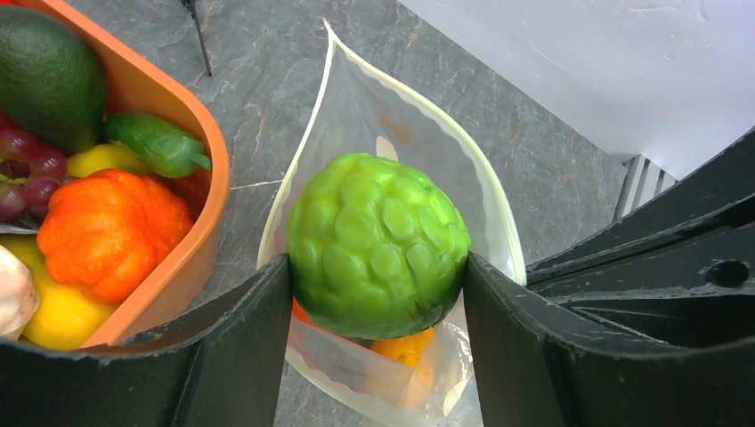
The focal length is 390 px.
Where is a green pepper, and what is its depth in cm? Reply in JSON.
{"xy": [164, 146], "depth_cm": 22.2}
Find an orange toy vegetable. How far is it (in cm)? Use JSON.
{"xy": [117, 224], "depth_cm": 20.7}
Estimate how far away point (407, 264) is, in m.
0.126
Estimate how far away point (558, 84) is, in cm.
58.3
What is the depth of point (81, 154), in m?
0.260
